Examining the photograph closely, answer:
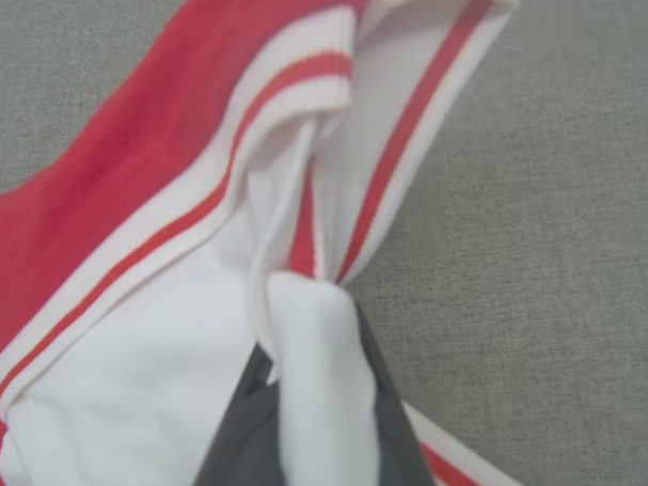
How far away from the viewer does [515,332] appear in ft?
0.593

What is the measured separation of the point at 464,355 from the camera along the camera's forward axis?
0.596 ft

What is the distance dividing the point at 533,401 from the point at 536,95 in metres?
0.114

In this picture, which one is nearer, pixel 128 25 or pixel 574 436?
pixel 574 436

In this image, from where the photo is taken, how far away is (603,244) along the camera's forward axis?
183mm

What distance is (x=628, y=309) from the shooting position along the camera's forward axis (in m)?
0.175

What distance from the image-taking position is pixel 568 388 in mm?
173

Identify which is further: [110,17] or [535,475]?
[110,17]

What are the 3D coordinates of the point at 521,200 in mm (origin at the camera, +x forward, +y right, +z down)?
(194, 71, -15)

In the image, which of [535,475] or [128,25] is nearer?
[535,475]

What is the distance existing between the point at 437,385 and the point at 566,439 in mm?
42

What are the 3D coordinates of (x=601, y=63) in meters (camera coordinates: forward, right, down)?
(0.205, 0.108, -0.070)

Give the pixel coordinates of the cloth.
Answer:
(106, 182)

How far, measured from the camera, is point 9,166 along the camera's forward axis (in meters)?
0.238

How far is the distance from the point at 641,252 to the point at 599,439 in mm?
63

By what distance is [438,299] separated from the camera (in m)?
0.188

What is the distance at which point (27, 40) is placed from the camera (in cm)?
26.8

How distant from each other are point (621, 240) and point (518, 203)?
3.6 cm
